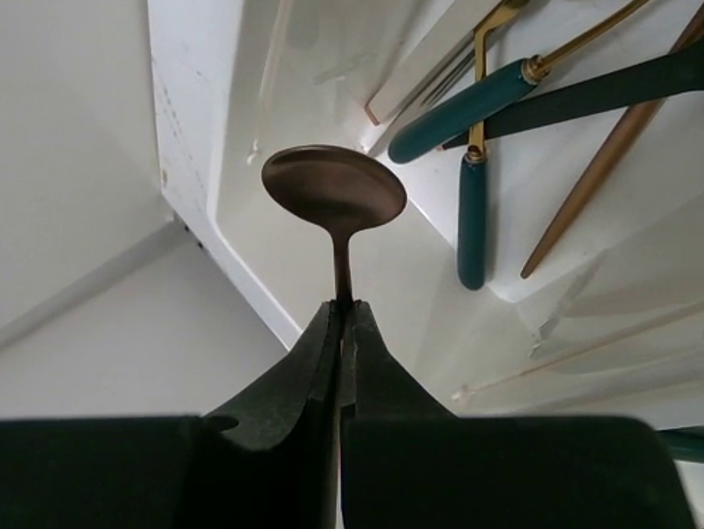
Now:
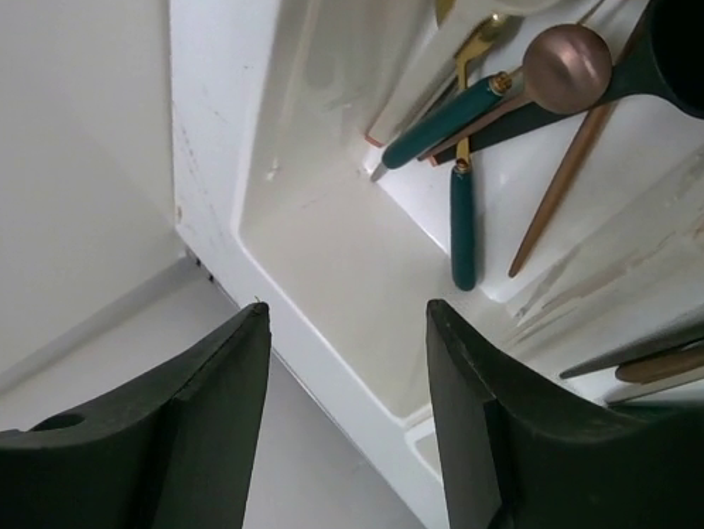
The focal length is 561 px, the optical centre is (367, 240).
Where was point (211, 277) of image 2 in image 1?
[200, 244]
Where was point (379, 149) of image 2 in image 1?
[378, 127]
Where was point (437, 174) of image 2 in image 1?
[444, 159]
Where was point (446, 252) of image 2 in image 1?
[451, 244]
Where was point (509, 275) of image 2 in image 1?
[522, 275]
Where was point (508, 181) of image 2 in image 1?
[529, 170]
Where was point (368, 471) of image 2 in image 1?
hidden
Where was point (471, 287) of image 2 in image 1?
[478, 287]
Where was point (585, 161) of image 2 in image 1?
[624, 158]
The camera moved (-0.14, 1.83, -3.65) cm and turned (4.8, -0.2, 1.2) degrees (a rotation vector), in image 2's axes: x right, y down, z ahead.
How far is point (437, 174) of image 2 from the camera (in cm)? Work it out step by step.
Match in image 1: (444, 159)
Lens distortion: small
With the camera's turn undone = (444, 159) rotated by (-4.8, 0.2, -1.2) degrees = (444, 205)
Parallax in y = 205 - 174 = 31 px
Pixels from centre = 205 - 240 = -35 px
Depth = (focal length * move down - pixels from centre * move ahead) / parallax = (561 * 1.83 - (-35) * (-3.65)) / 31 = (1026.63 - 127.75) / 31 = 898.88 / 31 = 29.0 cm
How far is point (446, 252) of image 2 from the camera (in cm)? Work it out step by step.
Match in image 1: (451, 244)
Lens distortion: small
With the camera's turn undone = (451, 244) rotated by (-4.8, 0.2, -1.2) degrees = (454, 289)
Parallax in y = 289 - 252 = 37 px
Pixels from centre = 289 - 240 = 49 px
Depth = (focal length * move down - pixels from centre * move ahead) / parallax = (561 * 1.83 - 49 * (-3.65)) / 37 = (1026.63 - (-178.85)) / 37 = 1205.48 / 37 = 32.6 cm
